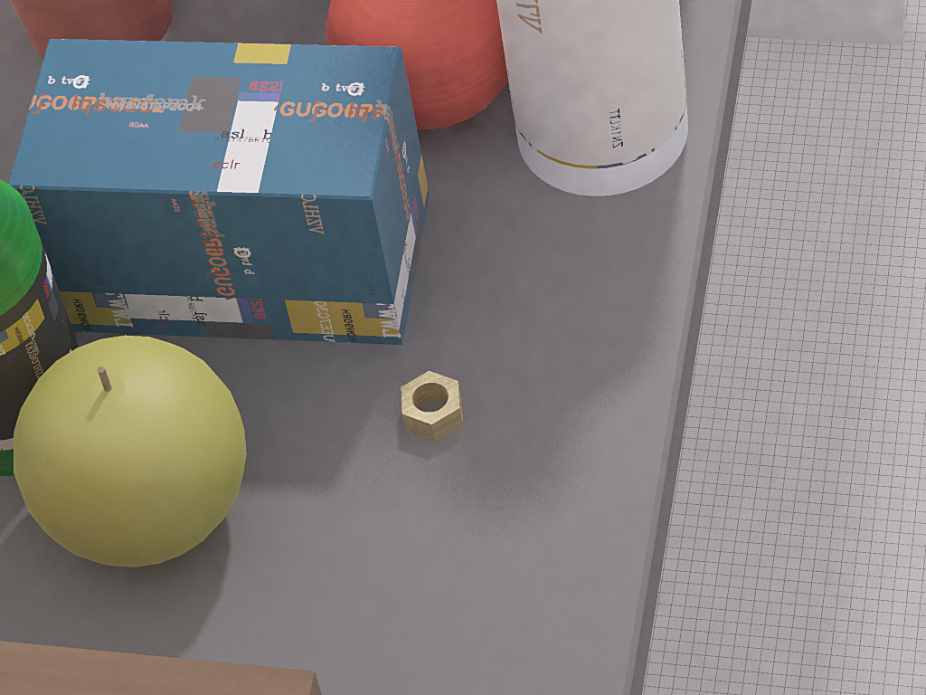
What's the camera depth reading for the nut located at (428, 393)? Report lengths in cm. -> Looks like 100.6 cm.
Say the depth of the box located at (227, 188). Report lengths in cm. -> Roughly 97.1 cm from the viewpoint.
Which of the two, the spot at (346, 48) or the spot at (758, 110), is further from the camera? -> The spot at (758, 110) is farther.
Which one is less deep in the scene, the spot at (750, 63) or the spot at (62, 343)? -> That's the spot at (62, 343).
Is the spot at (303, 167) less than 70 cm away from where the picture was taken? Write 1 for yes and 0 for no. -> 0
Between the spot at (827, 110) and the spot at (604, 176), which is nearer the lens? -> The spot at (604, 176) is closer.
Checking: how far is the spot at (758, 110) from the nut located at (428, 393)? Report lengths in cm. -> Approximately 102.7 cm.
